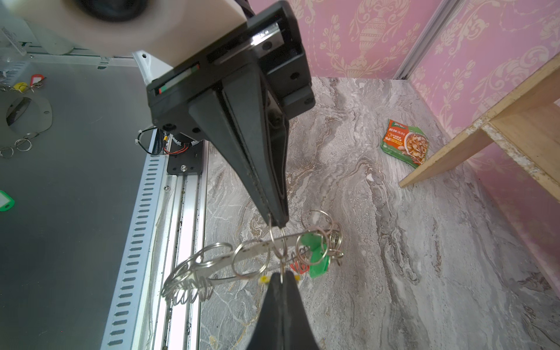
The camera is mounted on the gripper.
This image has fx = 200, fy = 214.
Where along the depth axis is the surface at (131, 273), counting from the camera? Around 12.8 inches
Where along the depth axis is the surface at (49, 64), counting from the camera? Around 21.1 inches
Where along the depth axis is the surface at (116, 83), counting from the camera? Around 21.0 inches
Where along the depth axis is the surface at (365, 127), counting from the camera? Around 22.9 inches
Where along the depth axis is the surface at (374, 133), counting from the camera? Around 22.6 inches
